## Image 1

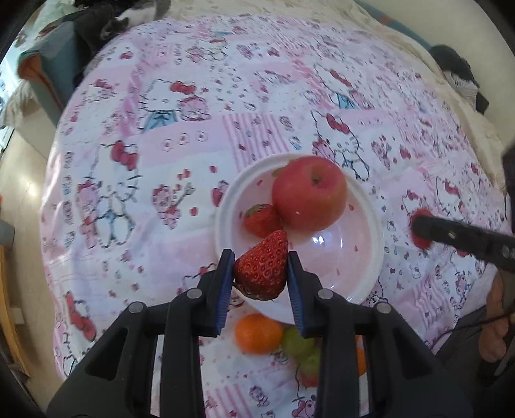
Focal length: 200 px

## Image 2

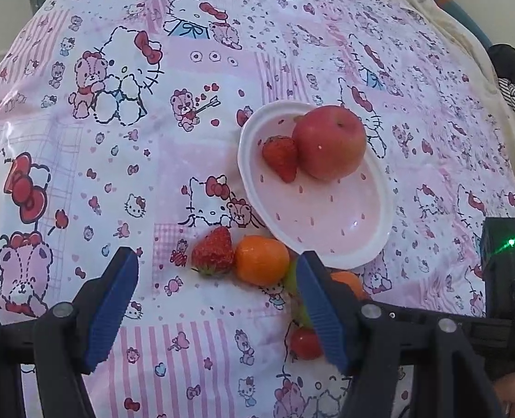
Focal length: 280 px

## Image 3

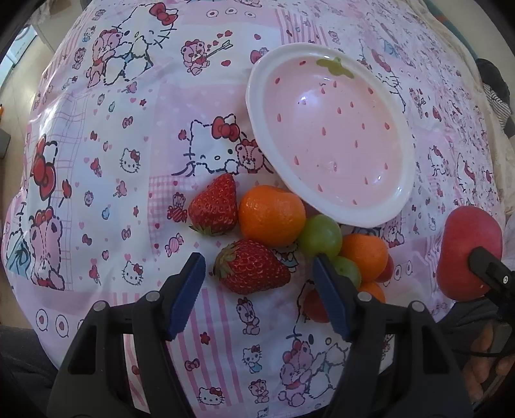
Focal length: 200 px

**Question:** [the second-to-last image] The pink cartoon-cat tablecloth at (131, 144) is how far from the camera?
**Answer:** around 21.9 centimetres

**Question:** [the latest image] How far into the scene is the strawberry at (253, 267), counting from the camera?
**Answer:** around 10.5 centimetres

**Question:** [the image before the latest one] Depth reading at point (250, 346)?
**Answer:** around 19.6 centimetres

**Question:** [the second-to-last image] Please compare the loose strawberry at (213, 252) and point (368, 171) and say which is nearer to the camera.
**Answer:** the loose strawberry at (213, 252)

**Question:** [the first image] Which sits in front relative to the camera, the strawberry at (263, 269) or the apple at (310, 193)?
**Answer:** the strawberry

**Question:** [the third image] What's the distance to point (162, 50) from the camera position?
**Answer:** around 12.9 centimetres

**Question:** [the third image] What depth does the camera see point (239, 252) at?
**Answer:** around 10.8 centimetres

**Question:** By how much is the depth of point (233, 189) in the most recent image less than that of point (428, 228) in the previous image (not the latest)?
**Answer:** 22.0 centimetres

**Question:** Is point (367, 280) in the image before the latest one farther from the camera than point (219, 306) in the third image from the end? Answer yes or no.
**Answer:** yes

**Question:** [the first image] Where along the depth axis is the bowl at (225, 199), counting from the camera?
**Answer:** around 20.4 centimetres

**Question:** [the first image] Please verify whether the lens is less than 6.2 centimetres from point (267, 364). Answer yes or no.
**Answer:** no

